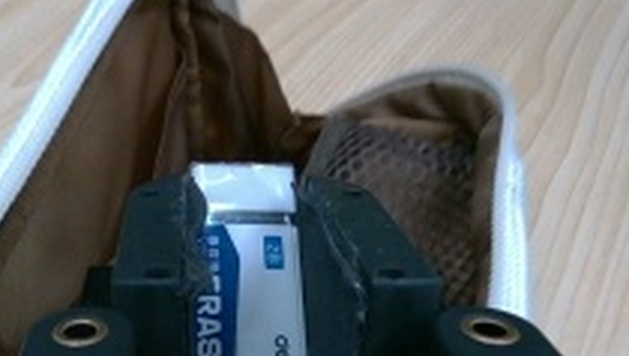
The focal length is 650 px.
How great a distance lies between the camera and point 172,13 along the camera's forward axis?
177mm

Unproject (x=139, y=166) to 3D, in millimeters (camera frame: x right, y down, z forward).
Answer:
(-46, -3, 167)

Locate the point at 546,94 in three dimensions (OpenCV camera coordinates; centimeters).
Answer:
(10.2, -3.6, 32.1)

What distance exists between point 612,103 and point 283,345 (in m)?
0.270

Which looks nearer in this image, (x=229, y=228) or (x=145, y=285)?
(x=145, y=285)

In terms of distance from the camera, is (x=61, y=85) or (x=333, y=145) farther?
(x=333, y=145)

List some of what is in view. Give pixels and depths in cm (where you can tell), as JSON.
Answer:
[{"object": "open pencil case", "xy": [61, 160], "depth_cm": 12.4}, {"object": "white eraser", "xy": [247, 300], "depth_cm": 10.4}, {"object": "mesh pocket", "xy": [420, 172]}]

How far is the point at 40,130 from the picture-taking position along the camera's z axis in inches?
4.38

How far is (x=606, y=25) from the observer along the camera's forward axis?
1.205ft

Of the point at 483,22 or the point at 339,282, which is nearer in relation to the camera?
the point at 339,282

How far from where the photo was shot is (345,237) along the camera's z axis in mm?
95

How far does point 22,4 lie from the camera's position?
0.284 metres

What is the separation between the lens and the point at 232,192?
0.400 ft

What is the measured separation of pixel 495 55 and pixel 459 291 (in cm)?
20.5

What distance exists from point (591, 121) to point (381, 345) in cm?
26.0

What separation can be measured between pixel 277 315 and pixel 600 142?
24.2 centimetres

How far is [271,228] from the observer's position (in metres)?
0.117

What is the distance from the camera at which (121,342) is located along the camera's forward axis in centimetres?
7.1
